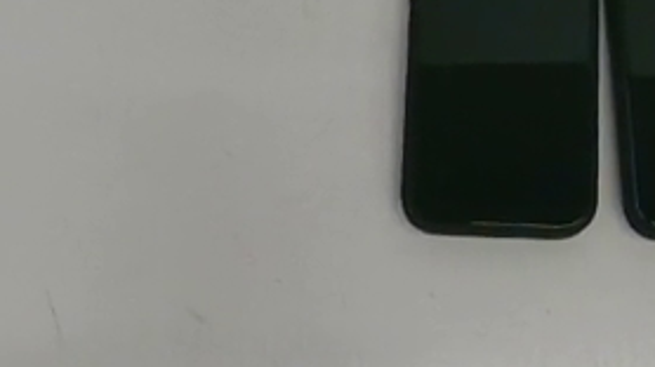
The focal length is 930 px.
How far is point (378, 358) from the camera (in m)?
0.355
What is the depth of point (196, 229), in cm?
36.6
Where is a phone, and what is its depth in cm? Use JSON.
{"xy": [503, 64], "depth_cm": 36.6}
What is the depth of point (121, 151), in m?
0.373
